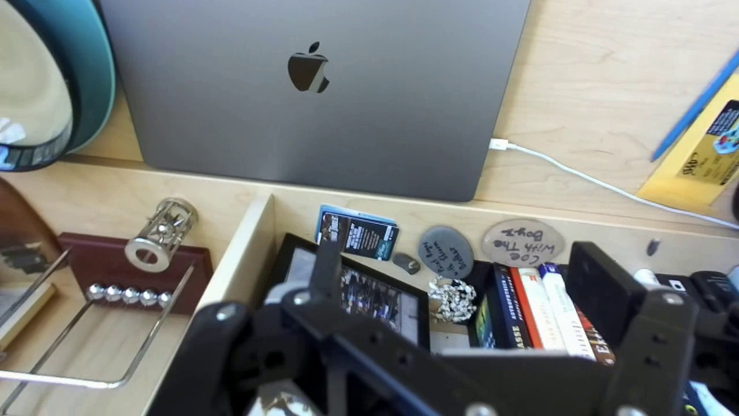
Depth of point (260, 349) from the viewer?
111 millimeters
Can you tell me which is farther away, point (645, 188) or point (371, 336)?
point (645, 188)
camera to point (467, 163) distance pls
433 millimeters
